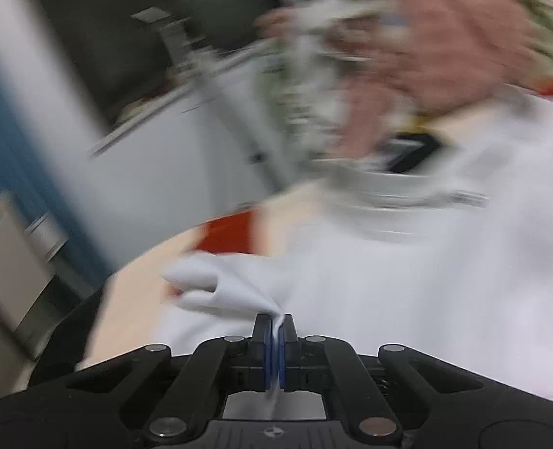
The estimated distance from the surface at (462, 61) to the surface at (136, 129) is 1.3 meters.
Along the camera's viewing axis, the surface at (136, 129) is 1.4 meters out.
Checking the surface at (1, 68) against the surface at (462, 61), the one with less depth is the surface at (462, 61).
The photo places the surface at (532, 11) at a depth of 0.7 meters.
The estimated depth of the surface at (206, 234) from the camera is 0.4 meters.
The actual distance between the surface at (532, 11) and the surface at (83, 154) is close to 1.8 meters.
